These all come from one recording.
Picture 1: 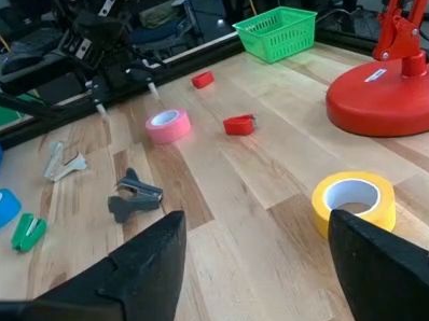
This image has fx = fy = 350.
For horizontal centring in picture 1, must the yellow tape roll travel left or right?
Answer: left
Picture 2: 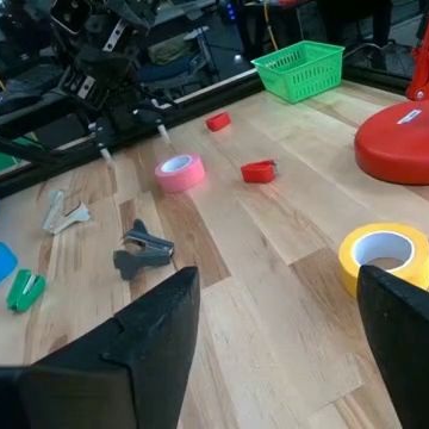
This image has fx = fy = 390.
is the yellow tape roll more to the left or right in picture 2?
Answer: right
